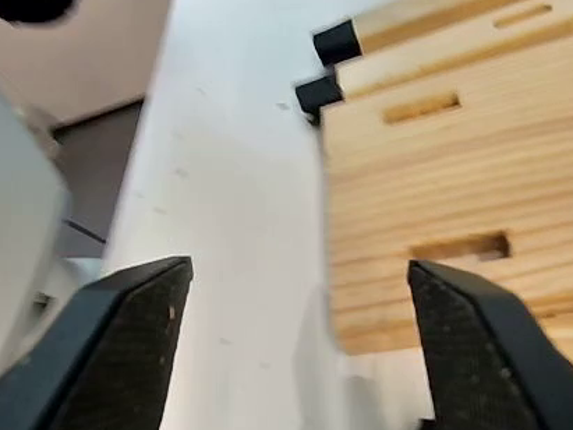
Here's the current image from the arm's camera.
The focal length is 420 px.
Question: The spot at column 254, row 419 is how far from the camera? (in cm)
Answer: I'd estimate 17.2 centimeters.

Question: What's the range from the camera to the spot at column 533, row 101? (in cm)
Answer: Maybe 18.5 centimeters.

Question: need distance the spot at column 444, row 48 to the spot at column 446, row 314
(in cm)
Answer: Roughly 19.9 centimeters.

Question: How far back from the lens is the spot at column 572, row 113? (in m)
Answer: That's 0.173 meters.

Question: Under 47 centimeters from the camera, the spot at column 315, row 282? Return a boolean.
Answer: True

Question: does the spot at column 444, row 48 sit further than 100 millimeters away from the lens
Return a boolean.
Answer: True

